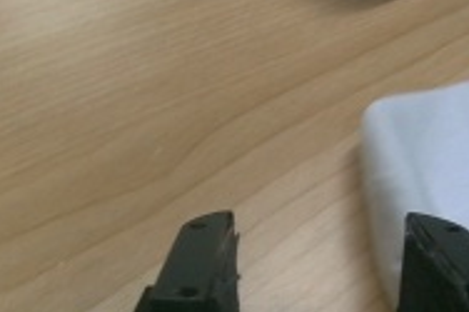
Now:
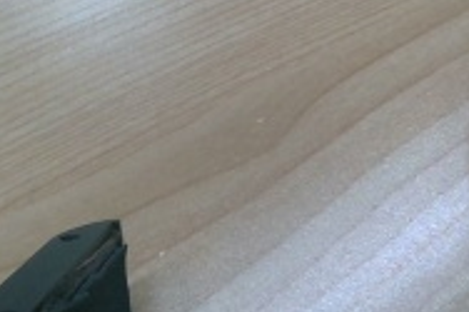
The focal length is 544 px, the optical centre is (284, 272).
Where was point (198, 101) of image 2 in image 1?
[104, 131]
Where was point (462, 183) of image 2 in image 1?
[325, 212]
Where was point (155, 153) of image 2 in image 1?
[62, 175]
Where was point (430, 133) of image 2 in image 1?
[303, 168]
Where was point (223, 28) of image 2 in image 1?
[132, 67]
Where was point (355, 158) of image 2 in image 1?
[237, 187]
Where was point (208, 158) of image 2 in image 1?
[109, 182]
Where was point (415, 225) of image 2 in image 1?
[281, 247]
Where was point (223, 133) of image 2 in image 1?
[124, 160]
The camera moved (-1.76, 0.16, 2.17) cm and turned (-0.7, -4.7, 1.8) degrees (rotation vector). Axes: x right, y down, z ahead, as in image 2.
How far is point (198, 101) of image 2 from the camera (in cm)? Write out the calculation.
Match in image 1: (104, 131)
Lens distortion: small
Without the rotation = (104, 131) rotated by (0.7, 4.7, -1.8) degrees = (148, 132)
Shift in x = 148 - 198 = -50 px
Pixels from centre = 148 - 284 = -136 px
Depth = (focal length * move right - pixels from centre * move ahead) / shift = (544 * (-1.76) - (-136) * 2.17) / (-50) = (-957.44 - (-295.12)) / (-50) = -662.32 / (-50) = 13.2 cm
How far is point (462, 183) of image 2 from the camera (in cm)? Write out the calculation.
Match in image 1: (325, 212)
Lens distortion: small
Without the rotation = (325, 212) rotated by (0.7, 4.7, -1.8) degrees = (368, 203)
Shift in x = 368 - 462 = -94 px
Pixels from centre = 368 - 284 = 84 px
Depth = (focal length * move right - pixels from centre * move ahead) / shift = (544 * (-1.76) - 84 * 2.17) / (-94) = (-957.44 - 182.28) / (-94) = -1139.72 / (-94) = 12.1 cm
